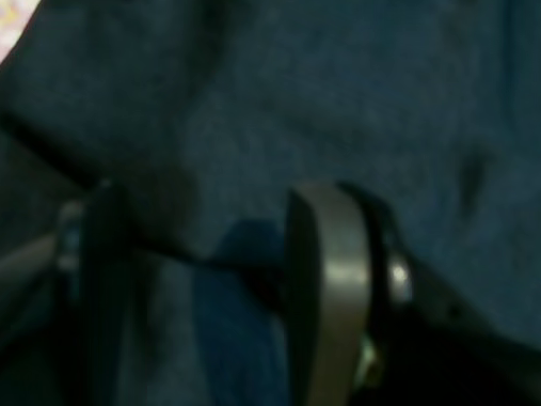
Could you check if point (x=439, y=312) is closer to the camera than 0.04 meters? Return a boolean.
false
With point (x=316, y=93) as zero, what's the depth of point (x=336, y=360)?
about -0.060 meters
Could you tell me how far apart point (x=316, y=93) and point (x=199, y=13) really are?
about 0.035 meters
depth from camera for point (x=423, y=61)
about 0.162 meters
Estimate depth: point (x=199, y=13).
about 0.148 meters
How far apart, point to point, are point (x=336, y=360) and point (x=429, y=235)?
about 0.070 meters
